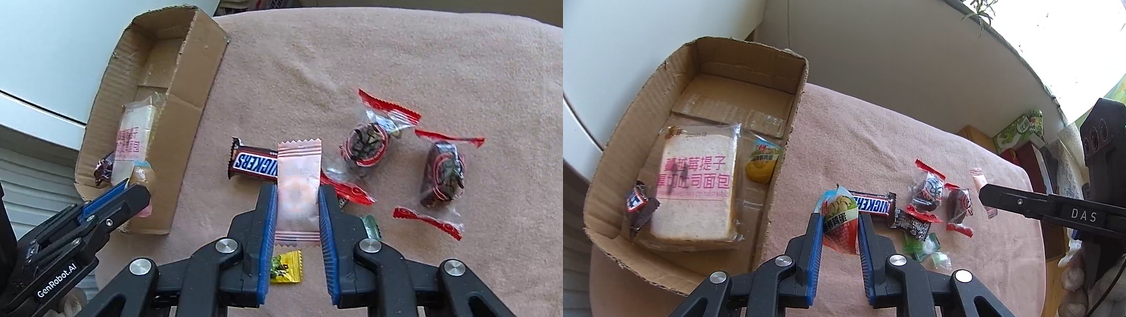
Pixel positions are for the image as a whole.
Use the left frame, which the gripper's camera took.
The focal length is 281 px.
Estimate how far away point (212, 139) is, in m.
0.294
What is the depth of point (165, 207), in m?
0.272
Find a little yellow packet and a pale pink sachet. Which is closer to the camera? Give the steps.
Little yellow packet: pixel (286, 267), depth ≈ 21.5 cm
Pale pink sachet: pixel (299, 191), depth ≈ 12.1 cm
Comparison: 12.1 < 21.5
Answer: pale pink sachet
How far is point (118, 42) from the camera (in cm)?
34.5
